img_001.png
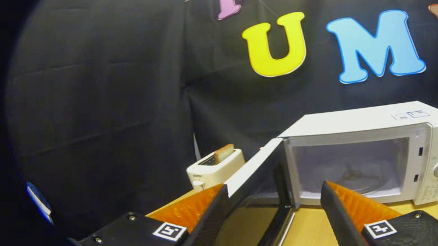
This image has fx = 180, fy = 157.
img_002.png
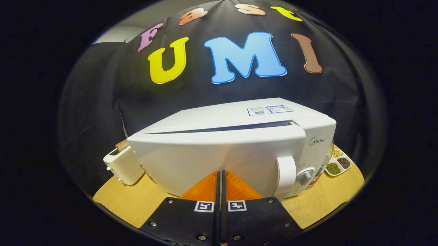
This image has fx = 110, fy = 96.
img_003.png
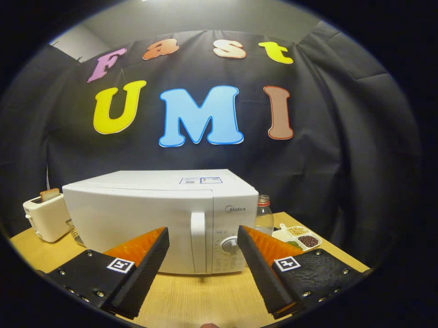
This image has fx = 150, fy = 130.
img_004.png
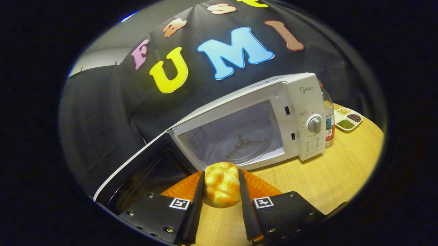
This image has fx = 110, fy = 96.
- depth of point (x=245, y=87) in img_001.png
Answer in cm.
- 84.3 cm.
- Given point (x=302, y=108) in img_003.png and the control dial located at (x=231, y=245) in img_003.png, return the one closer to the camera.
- Should be the control dial located at (x=231, y=245) in img_003.png.
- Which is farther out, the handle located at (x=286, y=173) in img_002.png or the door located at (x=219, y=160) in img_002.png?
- The door is more distant.
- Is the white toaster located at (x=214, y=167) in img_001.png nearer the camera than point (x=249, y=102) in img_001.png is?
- yes
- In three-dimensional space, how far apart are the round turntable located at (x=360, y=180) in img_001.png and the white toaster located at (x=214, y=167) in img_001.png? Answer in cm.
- Around 41.3 cm.
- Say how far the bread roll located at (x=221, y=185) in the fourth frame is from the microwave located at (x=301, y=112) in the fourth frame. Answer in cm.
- Somewhere around 19.5 cm.
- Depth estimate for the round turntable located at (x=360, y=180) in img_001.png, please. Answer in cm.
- 37.3 cm or so.
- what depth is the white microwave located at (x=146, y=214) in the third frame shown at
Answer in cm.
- The depth is 19.1 cm.
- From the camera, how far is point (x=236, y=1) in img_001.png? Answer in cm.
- I'd estimate 80.6 cm.
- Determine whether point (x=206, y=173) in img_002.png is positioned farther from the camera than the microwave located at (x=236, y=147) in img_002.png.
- yes
